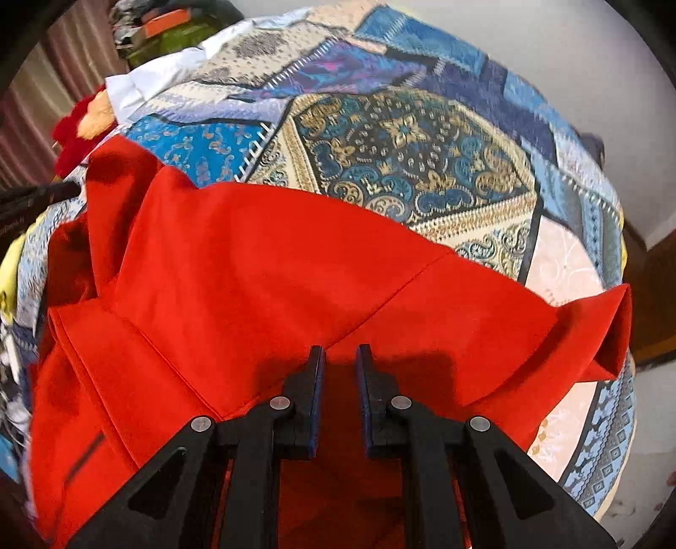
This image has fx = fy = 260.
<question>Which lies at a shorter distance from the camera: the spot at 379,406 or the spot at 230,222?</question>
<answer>spot at 379,406</answer>
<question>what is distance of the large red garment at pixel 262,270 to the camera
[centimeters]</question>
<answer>13.0</answer>
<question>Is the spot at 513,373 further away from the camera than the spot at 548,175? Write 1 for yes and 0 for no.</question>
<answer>0</answer>
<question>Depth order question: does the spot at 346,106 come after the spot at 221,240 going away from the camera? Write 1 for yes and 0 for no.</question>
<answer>1</answer>
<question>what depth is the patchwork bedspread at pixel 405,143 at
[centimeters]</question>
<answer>17.0</answer>
